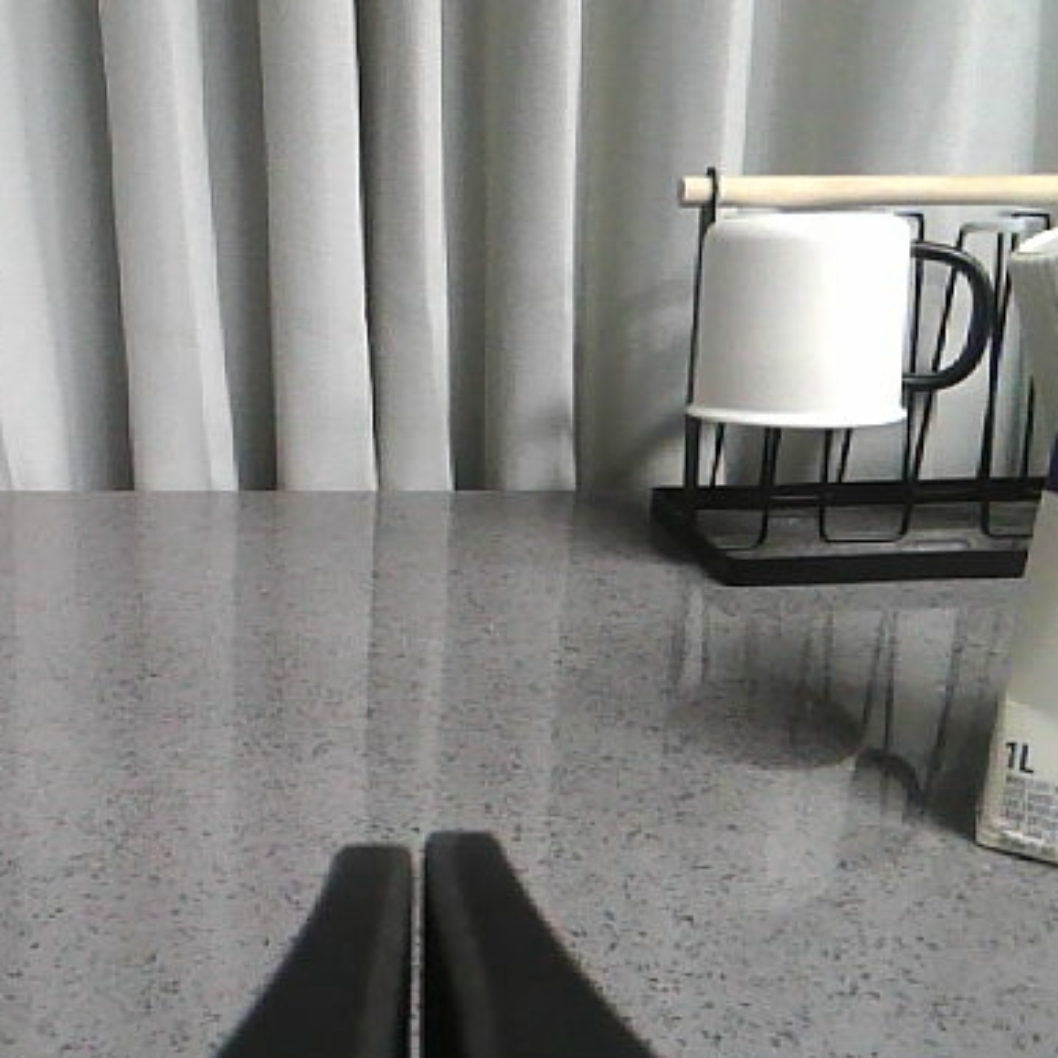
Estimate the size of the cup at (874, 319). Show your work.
Actual size ~ 13.4 cm
Edge pixels: (697, 319), (993, 319)
Apparent size = 993 - 697 = 296 px
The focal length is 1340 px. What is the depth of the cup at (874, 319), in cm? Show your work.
Depth = focal length * actual size / apparent size = 1340 * 13.4 / 296 = 60.7 cm
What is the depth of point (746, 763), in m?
0.45
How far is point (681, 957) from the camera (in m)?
0.34
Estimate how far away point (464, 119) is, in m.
0.76
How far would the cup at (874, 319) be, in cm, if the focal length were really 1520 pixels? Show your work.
Depth = focal length * actual size / apparent size = 1520 * 13.4 / 296 = 68.8 cm
